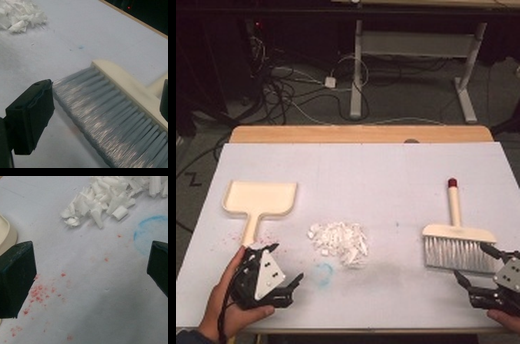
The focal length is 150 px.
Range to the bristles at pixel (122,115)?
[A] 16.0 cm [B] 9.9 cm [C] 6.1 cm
A
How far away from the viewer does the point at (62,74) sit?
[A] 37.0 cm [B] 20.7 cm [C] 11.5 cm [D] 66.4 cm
B
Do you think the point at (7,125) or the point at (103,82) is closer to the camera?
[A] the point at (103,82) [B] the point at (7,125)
B
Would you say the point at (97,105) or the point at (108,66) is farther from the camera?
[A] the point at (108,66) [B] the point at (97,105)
A
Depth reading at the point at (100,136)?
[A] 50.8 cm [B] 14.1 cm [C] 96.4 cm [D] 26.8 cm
B
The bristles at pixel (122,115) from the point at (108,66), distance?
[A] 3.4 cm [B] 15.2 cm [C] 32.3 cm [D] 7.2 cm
D
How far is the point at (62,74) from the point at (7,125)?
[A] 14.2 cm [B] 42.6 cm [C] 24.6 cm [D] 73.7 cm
A
